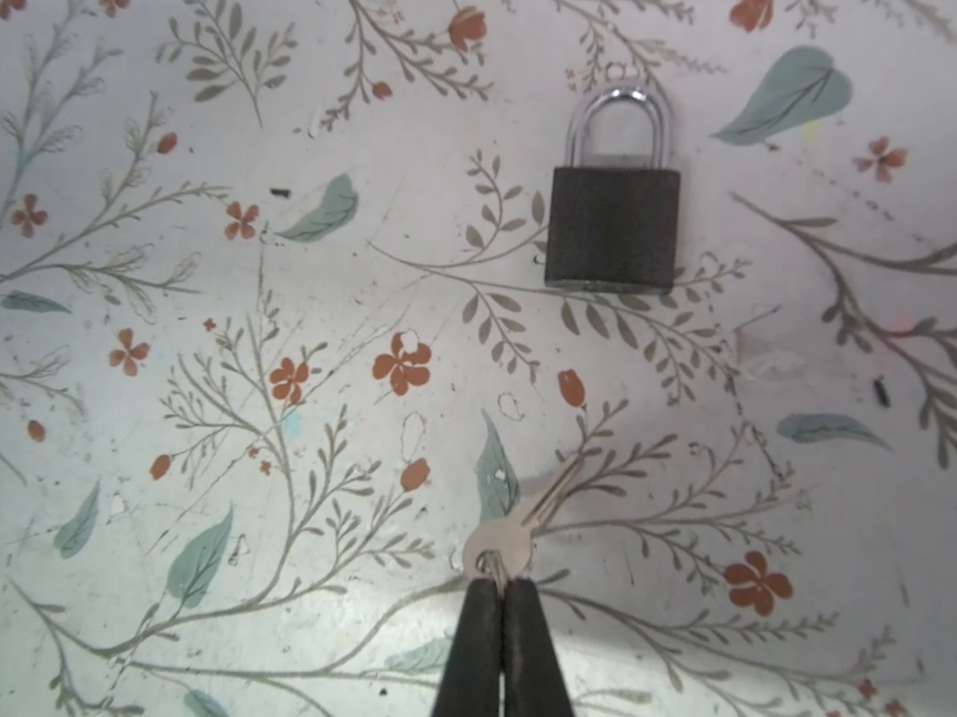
(1) Does the padlock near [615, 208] measure less than 0.6 inches in width? Return JSON.
Solution: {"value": false}
(2) Assuming the camera doesn't move, which way should the silver shackle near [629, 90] be pushed sideways so it sits in the horizontal centre of the image? Return JSON.
Solution: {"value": "left"}
(3) in the photo, does the padlock have to go down or up to get to the silver shackle? Return JSON.
Solution: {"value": "up"}
(4) Given the location of the padlock near [615, 208], what camera-frame translation (left/right, up/down, forward/back) would bring the key near [505, 535] to it? Give it in inches. Use signs: + is right and down and forward. Return JSON.
Solution: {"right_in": 1.1, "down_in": -3.1, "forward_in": -0.4}
